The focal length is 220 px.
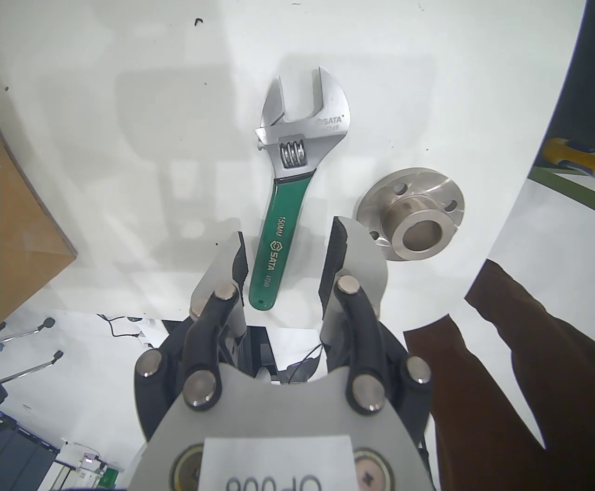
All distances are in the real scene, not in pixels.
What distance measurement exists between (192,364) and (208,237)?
0.098 meters

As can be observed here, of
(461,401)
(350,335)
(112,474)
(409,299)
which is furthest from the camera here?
(112,474)

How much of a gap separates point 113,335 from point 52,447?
4.109 metres

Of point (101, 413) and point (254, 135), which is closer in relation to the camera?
point (254, 135)

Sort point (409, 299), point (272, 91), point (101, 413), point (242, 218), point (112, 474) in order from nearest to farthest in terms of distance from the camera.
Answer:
point (272, 91)
point (242, 218)
point (409, 299)
point (101, 413)
point (112, 474)

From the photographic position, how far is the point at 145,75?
4.00 inches

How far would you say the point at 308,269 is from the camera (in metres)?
0.157

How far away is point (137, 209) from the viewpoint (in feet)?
0.472

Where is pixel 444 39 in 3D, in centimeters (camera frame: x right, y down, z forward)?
(6.6, -8.2, 8.2)

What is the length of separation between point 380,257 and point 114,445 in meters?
4.055

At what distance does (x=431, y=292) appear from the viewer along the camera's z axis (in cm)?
15.7

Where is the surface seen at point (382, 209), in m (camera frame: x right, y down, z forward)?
(0.052, -0.016, 0.118)

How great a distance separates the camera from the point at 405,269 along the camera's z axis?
14.8 centimetres

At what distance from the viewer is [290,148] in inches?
4.14

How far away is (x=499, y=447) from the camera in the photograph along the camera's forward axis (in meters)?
0.355

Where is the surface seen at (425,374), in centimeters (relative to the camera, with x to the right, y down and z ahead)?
(4.3, 4.1, 6.4)

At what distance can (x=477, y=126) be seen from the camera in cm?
9.8

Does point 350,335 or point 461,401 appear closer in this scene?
point 350,335

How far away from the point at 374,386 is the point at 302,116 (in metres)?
0.109

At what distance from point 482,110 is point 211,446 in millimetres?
158

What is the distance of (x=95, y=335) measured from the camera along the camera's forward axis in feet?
4.511

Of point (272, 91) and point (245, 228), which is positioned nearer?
point (272, 91)

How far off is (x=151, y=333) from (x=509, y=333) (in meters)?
1.513
